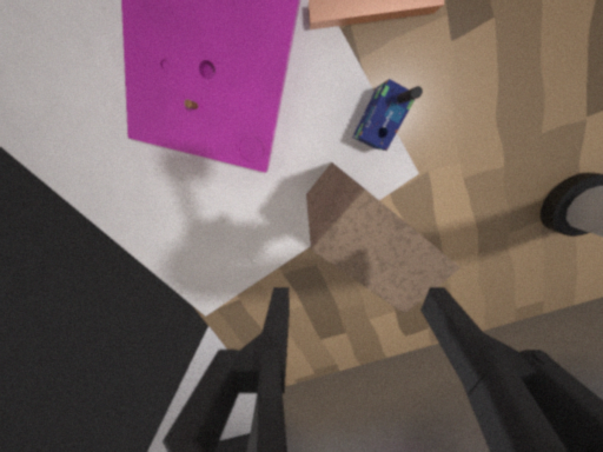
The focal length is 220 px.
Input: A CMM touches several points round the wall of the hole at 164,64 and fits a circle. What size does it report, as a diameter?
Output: 0.010 m.
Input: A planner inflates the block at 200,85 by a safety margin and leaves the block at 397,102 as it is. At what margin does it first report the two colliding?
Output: 0.097 m.
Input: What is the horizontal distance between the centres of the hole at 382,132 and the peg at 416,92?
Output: 0.037 m.
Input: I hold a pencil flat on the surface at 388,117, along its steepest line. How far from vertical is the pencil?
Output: 90°.
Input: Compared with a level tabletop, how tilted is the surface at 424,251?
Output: 0°.
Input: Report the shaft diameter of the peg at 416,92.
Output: 0.010 m.
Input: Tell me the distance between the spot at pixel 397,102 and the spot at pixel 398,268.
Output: 0.179 m.
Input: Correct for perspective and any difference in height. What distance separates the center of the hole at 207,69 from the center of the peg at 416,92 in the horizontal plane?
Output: 0.210 m.
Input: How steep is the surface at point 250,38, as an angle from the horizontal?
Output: 0°.
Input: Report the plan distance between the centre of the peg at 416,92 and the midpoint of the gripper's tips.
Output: 0.138 m.
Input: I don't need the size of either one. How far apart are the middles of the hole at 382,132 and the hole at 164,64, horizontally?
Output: 0.247 m.
